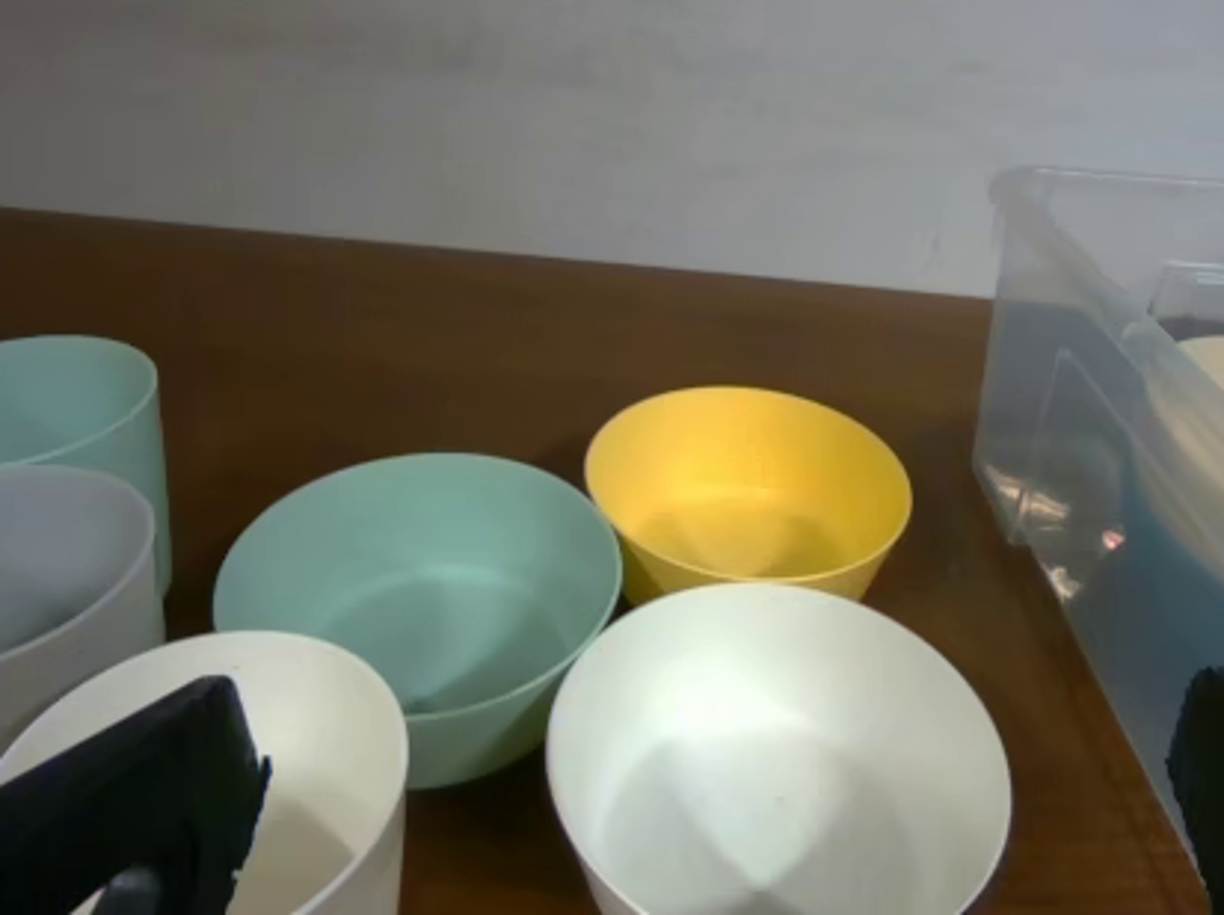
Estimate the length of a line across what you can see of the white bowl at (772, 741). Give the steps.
True span: about 11.6 cm
Edges: (549, 749), (1003, 749)
Apparent span = 1003 - 549 = 454 px
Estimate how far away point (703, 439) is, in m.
0.401
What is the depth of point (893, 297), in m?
0.618
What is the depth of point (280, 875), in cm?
22.1
